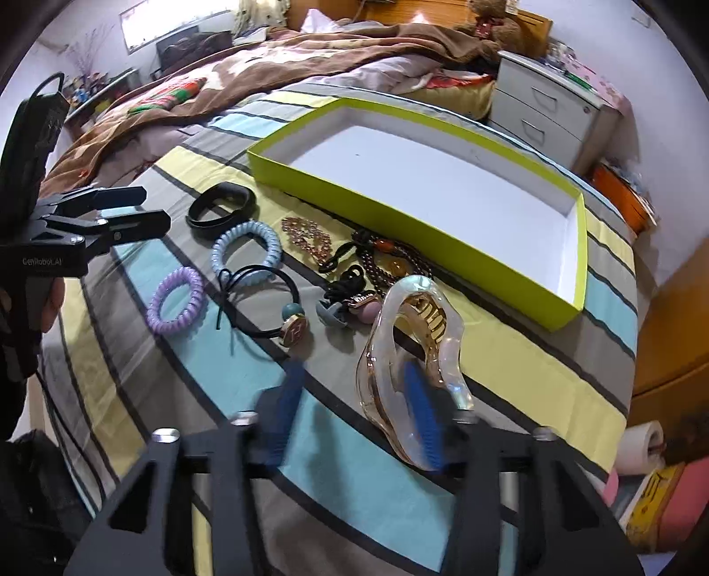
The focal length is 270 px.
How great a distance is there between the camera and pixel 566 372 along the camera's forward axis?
134 millimetres

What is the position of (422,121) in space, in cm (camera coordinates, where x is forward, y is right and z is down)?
(23.3, 7.2, -18.2)

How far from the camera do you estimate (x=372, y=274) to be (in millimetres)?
167

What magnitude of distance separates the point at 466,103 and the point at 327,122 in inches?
31.80

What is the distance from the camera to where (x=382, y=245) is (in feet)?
0.555

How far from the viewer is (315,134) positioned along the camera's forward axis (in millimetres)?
253

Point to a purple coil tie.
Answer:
(177, 301)

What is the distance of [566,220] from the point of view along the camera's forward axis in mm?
199

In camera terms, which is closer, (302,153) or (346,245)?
(346,245)

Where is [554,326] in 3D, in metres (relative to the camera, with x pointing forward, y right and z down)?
(0.143, 0.133, 0.019)

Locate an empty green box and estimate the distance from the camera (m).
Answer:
[399,195], 0.207 m

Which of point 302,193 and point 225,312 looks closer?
point 225,312

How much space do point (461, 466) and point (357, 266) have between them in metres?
0.126

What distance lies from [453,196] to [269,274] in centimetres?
16.0

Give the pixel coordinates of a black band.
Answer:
(222, 208)

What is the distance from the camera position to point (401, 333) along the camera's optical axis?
15.4cm

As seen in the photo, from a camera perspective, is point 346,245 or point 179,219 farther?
point 179,219

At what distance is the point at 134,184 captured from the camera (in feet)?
0.850

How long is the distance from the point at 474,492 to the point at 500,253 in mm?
174

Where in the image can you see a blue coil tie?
(246, 246)

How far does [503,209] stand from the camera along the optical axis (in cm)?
20.2
